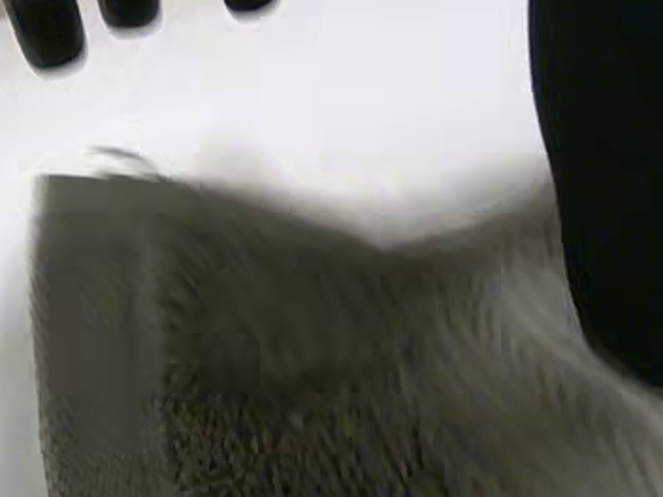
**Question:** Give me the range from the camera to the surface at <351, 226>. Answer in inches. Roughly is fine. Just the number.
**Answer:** 9

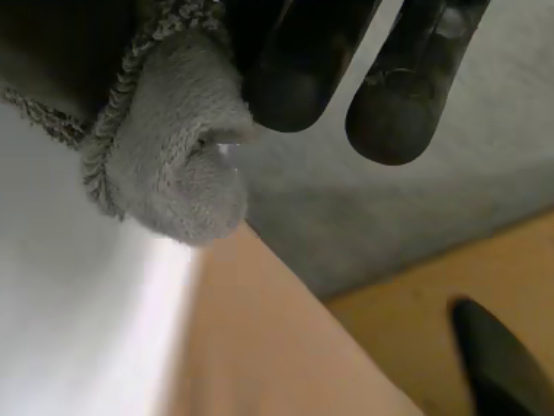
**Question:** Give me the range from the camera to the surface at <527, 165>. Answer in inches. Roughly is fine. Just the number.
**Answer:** 42

